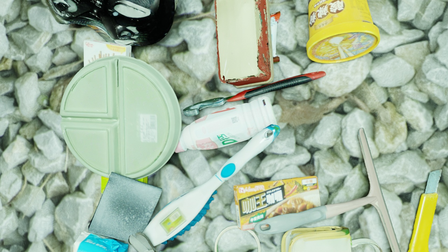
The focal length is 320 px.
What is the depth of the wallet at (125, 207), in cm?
58.3
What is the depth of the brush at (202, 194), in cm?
56.4
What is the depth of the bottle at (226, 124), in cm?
59.3
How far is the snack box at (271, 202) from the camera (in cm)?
56.6
